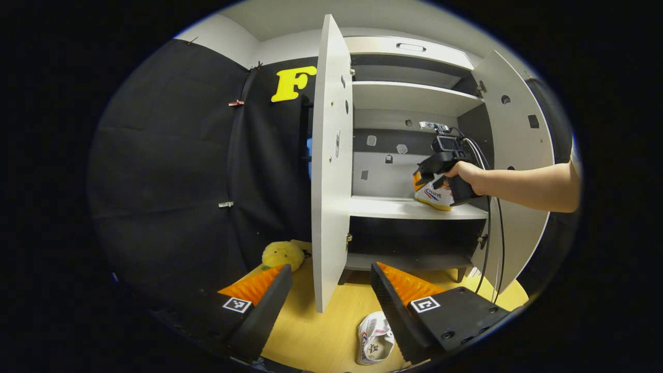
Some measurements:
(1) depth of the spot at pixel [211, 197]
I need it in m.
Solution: 0.742 metres
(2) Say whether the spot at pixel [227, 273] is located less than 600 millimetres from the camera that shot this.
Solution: no
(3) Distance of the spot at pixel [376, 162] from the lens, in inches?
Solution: 27.0 inches
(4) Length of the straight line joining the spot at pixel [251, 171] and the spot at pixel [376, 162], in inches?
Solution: 27.8 inches
